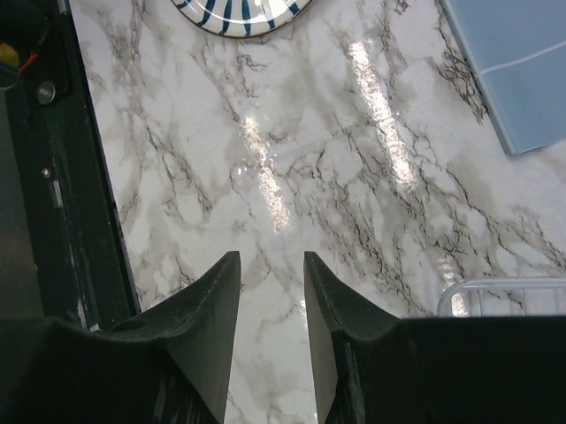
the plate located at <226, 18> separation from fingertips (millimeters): 315
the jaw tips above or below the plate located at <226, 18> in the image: below
